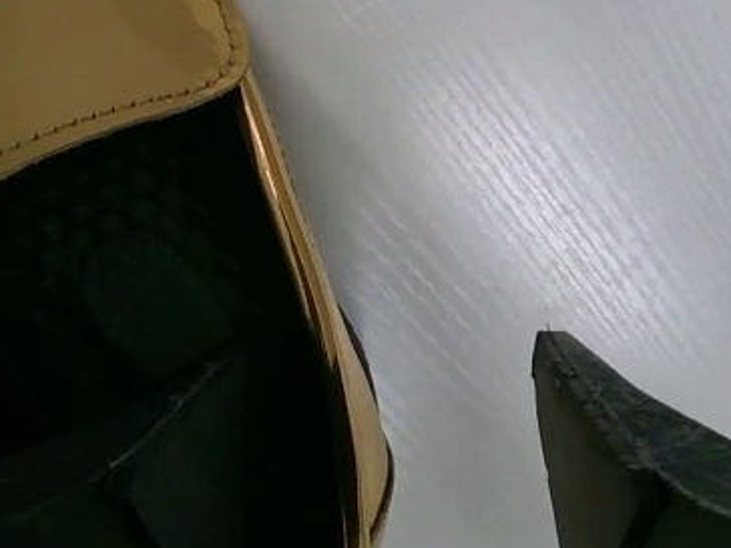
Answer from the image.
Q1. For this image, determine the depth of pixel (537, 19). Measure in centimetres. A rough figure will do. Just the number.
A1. 20

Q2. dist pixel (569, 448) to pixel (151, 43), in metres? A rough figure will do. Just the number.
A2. 0.08

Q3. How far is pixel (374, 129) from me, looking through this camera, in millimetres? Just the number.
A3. 209

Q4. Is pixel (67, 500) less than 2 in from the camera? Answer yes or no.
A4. no

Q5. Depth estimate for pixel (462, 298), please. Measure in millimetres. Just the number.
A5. 230

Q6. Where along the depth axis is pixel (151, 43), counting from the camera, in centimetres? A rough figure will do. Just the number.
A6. 11

